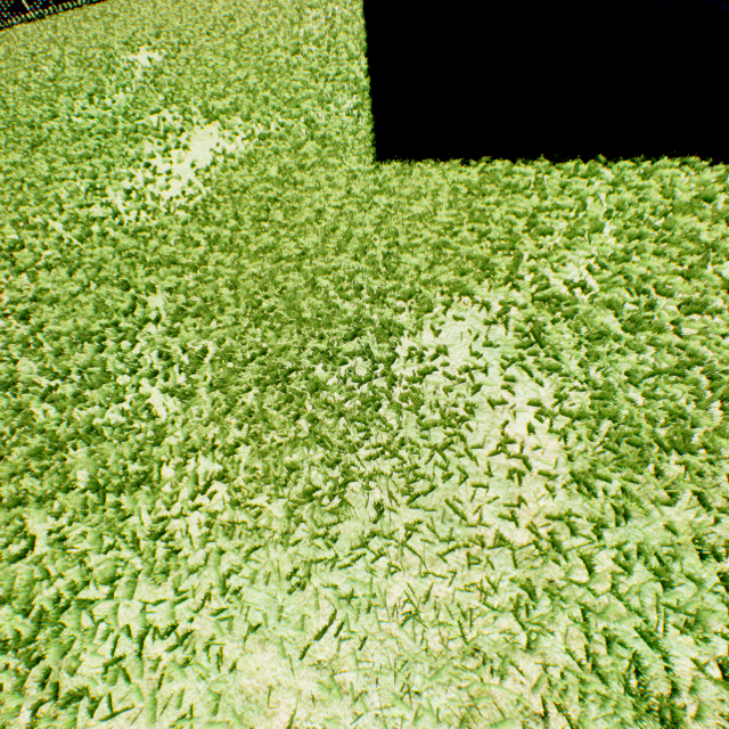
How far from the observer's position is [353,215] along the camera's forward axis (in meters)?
3.96

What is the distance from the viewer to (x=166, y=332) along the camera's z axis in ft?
11.0

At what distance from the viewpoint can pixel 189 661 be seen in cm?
196

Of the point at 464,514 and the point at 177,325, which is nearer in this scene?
the point at 464,514

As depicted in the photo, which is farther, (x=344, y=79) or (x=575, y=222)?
(x=344, y=79)

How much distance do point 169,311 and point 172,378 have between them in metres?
0.76

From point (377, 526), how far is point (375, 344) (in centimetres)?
139

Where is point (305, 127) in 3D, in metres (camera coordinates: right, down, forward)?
(-0.86, -3.49, 5.36)

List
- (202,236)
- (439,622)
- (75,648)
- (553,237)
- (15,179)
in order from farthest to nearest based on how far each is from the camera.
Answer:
1. (15,179)
2. (202,236)
3. (553,237)
4. (75,648)
5. (439,622)

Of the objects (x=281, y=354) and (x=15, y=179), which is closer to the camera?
(x=281, y=354)

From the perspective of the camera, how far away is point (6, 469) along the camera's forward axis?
9.07 feet

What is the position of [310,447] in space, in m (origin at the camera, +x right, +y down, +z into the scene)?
(-0.38, 0.57, 2.53)

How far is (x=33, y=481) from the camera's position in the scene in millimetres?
2729

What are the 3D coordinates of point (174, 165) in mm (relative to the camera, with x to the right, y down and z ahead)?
(-2819, -2954, 5418)

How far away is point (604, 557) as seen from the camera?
1.96 meters

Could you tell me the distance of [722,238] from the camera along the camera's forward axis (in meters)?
3.05

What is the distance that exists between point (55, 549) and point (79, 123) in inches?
330

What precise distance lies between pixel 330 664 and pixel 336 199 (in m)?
4.12

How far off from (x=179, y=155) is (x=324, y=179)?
2683 mm

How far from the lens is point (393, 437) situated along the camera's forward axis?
2.51 meters

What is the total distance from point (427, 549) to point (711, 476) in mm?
1679

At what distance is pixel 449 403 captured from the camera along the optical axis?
250 centimetres

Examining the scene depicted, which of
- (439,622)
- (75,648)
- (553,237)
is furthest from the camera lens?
(553,237)
